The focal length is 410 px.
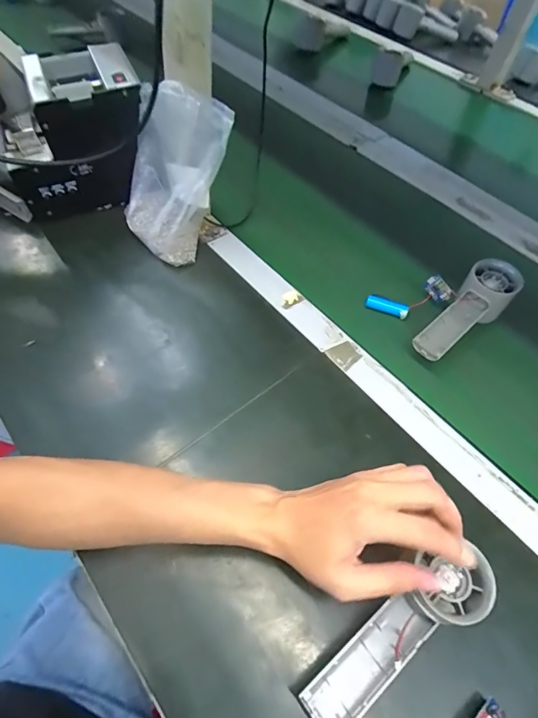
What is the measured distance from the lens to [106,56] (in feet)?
1.682

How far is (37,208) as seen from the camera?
0.525 metres

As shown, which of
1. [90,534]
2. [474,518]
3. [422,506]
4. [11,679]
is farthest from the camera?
[11,679]

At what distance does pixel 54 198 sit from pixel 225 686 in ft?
1.802

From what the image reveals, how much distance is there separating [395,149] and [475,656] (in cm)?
69.6

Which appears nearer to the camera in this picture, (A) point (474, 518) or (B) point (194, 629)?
(B) point (194, 629)

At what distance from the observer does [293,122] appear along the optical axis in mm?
576

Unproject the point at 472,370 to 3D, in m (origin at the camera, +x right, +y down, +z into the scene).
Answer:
(0.231, 0.013, 0.463)

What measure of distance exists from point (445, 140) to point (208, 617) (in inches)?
40.50

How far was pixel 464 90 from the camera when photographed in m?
0.859

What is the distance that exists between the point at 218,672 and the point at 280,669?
1.83 inches

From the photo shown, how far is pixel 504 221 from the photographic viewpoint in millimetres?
614

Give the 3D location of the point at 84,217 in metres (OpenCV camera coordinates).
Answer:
(-0.251, -0.192, 0.554)

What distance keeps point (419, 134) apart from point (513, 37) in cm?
22.4

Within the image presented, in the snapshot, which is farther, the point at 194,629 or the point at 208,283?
the point at 208,283

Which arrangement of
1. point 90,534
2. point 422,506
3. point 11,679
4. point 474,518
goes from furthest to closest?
point 11,679
point 474,518
point 90,534
point 422,506

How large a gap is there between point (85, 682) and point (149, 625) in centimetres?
19.0

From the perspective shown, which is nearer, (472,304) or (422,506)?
(422,506)

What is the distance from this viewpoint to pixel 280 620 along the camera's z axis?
0.327 m

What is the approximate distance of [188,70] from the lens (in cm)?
42.6

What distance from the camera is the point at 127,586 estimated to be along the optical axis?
0.326 m

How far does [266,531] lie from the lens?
298 millimetres

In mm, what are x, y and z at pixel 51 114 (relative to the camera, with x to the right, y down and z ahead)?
(-240, -270, 450)
